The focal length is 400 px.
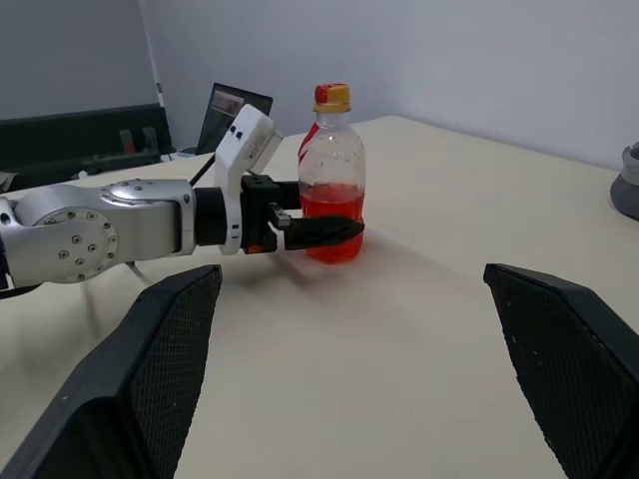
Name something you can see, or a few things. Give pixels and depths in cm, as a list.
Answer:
- bottle (330, 179): 32.8 cm

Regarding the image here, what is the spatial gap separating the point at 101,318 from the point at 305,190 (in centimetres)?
19.8

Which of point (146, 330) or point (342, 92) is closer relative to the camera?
point (146, 330)

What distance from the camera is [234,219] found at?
1.011 ft

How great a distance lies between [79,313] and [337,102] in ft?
0.902

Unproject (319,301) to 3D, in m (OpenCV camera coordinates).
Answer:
(0.005, 0.056, 0.335)

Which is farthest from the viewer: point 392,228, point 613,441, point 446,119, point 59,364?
point 446,119

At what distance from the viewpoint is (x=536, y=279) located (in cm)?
8.2

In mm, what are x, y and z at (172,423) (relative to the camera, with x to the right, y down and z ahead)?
(-25, 33, 69)

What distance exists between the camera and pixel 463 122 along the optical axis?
78.0 cm

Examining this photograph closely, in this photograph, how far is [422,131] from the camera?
0.806m

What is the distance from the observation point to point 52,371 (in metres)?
0.271

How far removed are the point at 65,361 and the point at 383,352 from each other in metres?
0.228

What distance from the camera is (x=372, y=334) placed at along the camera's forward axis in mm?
298

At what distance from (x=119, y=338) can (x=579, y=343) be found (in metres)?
0.078

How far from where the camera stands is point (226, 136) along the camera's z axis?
30.6cm

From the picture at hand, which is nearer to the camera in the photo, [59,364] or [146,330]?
[146,330]

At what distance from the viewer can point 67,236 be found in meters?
0.250
